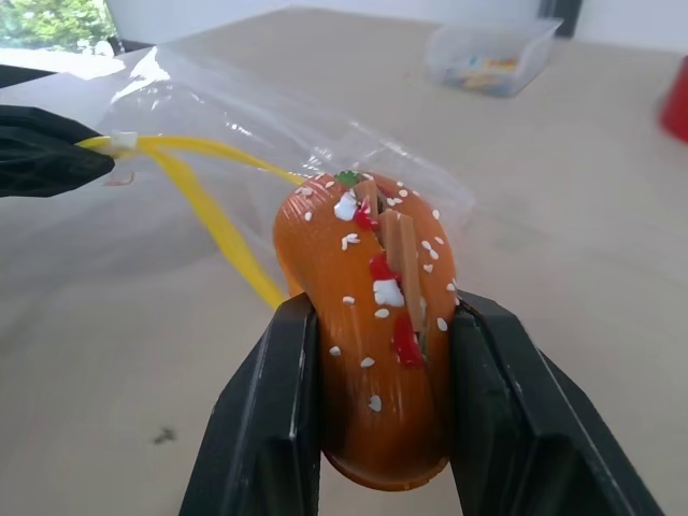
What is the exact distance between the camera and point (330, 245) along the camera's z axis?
0.077 m

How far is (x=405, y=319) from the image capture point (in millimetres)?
69

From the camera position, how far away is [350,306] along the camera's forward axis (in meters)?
0.070

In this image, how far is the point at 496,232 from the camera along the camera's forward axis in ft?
0.770

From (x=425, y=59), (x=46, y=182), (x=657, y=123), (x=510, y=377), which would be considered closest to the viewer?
(x=510, y=377)

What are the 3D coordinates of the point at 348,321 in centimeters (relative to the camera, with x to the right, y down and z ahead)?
(0.2, 1.1, 7.0)

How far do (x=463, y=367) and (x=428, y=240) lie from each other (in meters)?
0.025

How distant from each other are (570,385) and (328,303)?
39 millimetres

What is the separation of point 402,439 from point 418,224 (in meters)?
0.039

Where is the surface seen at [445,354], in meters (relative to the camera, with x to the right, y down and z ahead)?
(0.018, 0.016, 0.071)

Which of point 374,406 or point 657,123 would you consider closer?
point 374,406

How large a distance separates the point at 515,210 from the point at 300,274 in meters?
0.203

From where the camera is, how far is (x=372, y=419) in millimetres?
66

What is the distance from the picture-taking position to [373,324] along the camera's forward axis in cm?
6.8

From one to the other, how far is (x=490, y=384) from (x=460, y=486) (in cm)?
2.2

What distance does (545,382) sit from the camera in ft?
0.198

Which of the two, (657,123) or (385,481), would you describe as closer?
(385,481)

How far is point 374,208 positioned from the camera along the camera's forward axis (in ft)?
0.267

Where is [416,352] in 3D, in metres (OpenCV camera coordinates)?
(0.013, 0.015, 0.068)

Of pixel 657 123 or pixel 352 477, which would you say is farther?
pixel 657 123

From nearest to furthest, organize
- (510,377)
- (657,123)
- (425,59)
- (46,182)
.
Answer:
(510,377), (46,182), (657,123), (425,59)

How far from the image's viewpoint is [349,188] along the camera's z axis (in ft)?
0.279
